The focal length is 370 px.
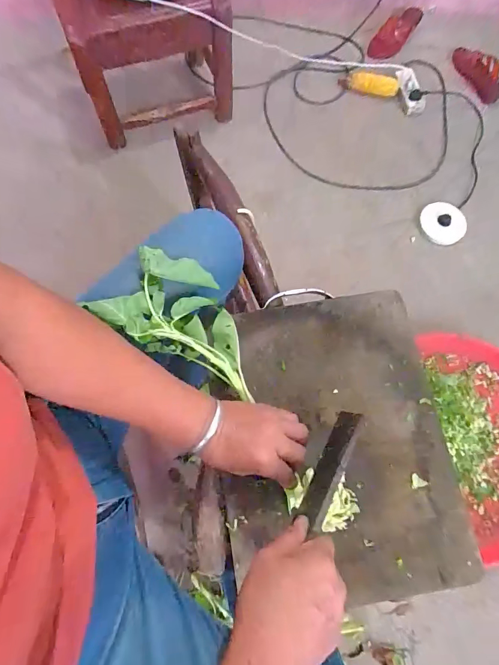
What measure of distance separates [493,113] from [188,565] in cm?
151.6

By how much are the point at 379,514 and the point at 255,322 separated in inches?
10.88

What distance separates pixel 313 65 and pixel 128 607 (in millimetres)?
1415

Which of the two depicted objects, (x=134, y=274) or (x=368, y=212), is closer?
(x=134, y=274)

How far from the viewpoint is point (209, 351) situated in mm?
436

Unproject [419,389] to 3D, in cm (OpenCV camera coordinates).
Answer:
(21.7, 7.2, 46.6)

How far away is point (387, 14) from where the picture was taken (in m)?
1.321

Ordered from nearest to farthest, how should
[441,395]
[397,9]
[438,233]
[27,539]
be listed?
[27,539], [441,395], [438,233], [397,9]

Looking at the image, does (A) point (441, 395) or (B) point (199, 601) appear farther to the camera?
(A) point (441, 395)

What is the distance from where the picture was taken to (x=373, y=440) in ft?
1.469

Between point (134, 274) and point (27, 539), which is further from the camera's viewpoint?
point (134, 274)

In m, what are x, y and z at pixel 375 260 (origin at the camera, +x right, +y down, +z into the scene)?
(0.371, -0.212, 1.081)

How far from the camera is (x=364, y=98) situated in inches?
44.97

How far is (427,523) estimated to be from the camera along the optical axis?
0.428 meters

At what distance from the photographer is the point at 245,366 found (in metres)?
0.482

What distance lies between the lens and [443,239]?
3.344 feet

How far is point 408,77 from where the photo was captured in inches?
44.47

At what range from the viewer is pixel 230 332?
0.477 metres

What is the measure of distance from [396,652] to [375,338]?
2.120 ft

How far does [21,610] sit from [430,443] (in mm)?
427

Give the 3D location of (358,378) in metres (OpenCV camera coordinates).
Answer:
(0.142, 0.060, 0.475)

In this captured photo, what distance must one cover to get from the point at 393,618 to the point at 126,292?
799 mm

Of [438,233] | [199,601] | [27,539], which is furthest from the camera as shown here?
[438,233]
